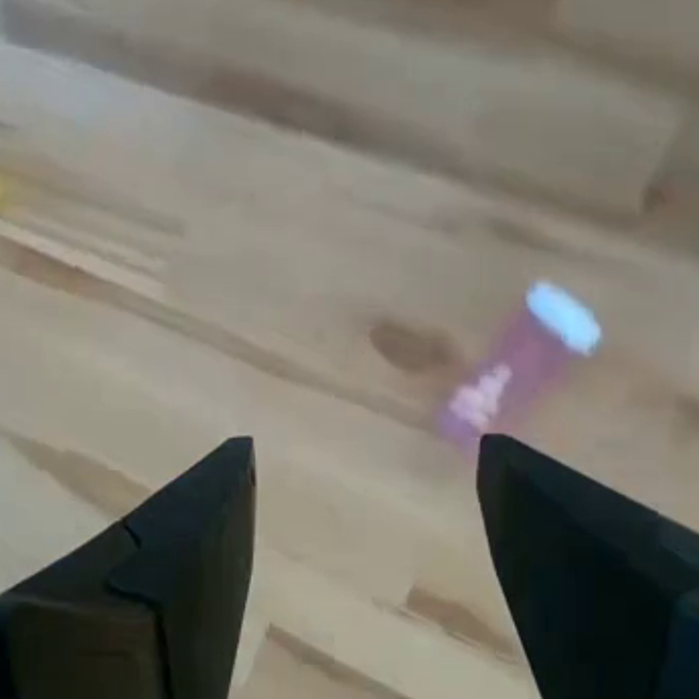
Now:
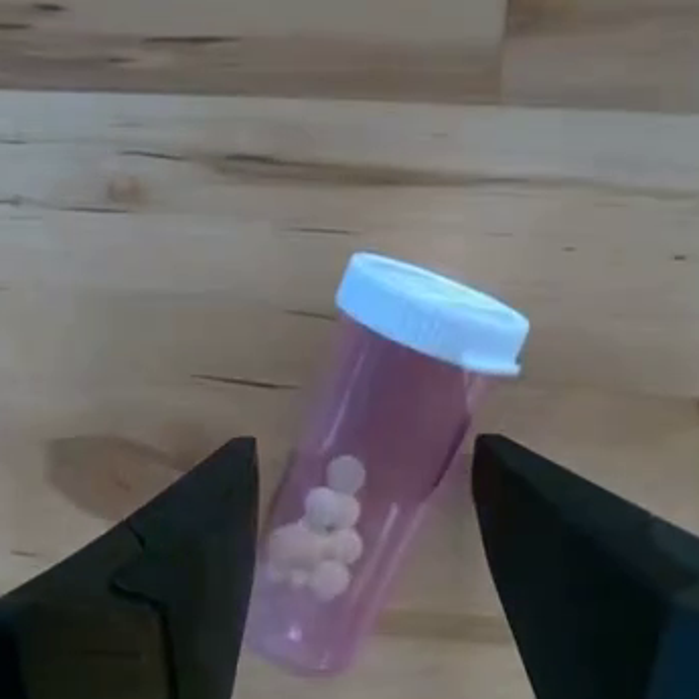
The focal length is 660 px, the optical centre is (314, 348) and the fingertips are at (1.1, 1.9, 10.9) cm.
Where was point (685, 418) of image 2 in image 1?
[667, 401]
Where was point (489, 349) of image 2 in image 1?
[578, 342]
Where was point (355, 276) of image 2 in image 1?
[536, 291]
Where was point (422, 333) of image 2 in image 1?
[555, 326]
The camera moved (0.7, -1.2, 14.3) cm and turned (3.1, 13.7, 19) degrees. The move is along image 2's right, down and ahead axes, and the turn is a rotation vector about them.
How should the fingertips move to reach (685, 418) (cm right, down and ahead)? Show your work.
Same point in image 1: (667, 401)
Lens distortion: small
Without the rotation = (667, 401) rotated by (-3.1, -13.7, -19) degrees = (490, 347)
Shift in x = 490 − 685 = -195 px
Pixels from centre = 490 − 314 = 176 px
Depth = (focal length × move right − pixels from centre × move ahead) ÷ shift = (660 × 0.7 − 176 × 14.3) ÷ (-195) = (462 − 2516.8) ÷ (-195) = -2054.8 ÷ (-195) = 10.5 cm
Right of the camera = (x − centre x) × depth ÷ focal length = (685 − 314) × 10.5 ÷ 660 = 5.9 cm
Down from the camera = (y − centre y) × depth ÷ focal length = (418 − 348) × 10.5 ÷ 660 = 1.1 cm
Offset = (right, down, depth) − fingertips = (5.9, 1.1, 10.5) − (1.1, 1.9, 10.9) = (4.8, -0.8, -0.4) cm
Would the fingertips close on that exact spot? maybe
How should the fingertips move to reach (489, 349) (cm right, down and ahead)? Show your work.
Same point in image 1: (578, 342)
Lens distortion: small
Without the rotation = (578, 342) rotated by (-3.1, -13.7, -19) degrees = (401, 321)
Shift in x = 401 − 489 = -88 px
Pixels from centre = 401 − 314 = 87 px
Depth = (focal length × move right − pixels from centre × move ahead) ÷ shift = (660 × 0.7 − 87 × 14.3) ÷ (-88) = (462 − 1244.1) ÷ (-88) = -782.1 ÷ (-88) = 8.9 cm
Right of the camera = (x − centre x) × depth ÷ focal length = (489 − 314) × 8.9 ÷ 660 = 2.4 cm
Down from the camera = (y − centre y) × depth ÷ focal length = (349 − 348) × 8.9 ÷ 660 = 0.0 cm
Offset = (right, down, depth) − fingertips = (2.4, 0.0, 8.9) − (1.1, 1.9, 10.9) = (1.3, -1.9, -2.0) cm
Would the fingertips close on that exact spot? no
